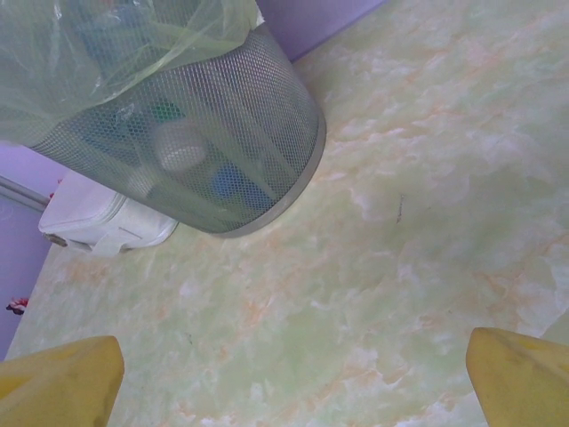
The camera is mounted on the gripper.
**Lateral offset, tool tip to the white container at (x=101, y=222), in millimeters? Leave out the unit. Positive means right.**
-231

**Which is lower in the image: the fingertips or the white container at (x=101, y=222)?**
the fingertips

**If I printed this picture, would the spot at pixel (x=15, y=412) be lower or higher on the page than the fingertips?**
lower

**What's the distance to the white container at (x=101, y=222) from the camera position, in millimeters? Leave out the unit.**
426

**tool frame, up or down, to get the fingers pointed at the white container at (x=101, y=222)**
down

